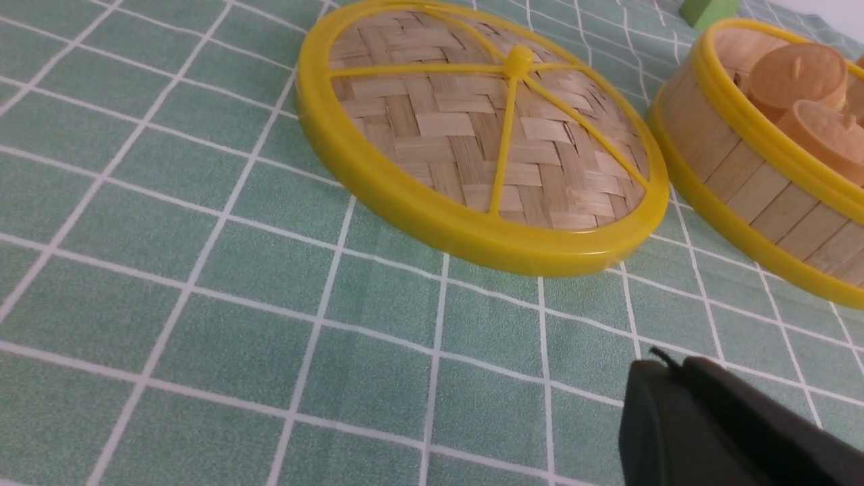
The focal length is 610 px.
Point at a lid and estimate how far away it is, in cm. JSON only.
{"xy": [482, 129], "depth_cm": 29.6}
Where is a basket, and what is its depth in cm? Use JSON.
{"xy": [748, 182], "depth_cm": 34.4}
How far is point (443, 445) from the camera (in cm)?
21.0
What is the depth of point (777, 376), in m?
0.296
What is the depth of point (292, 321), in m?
0.222
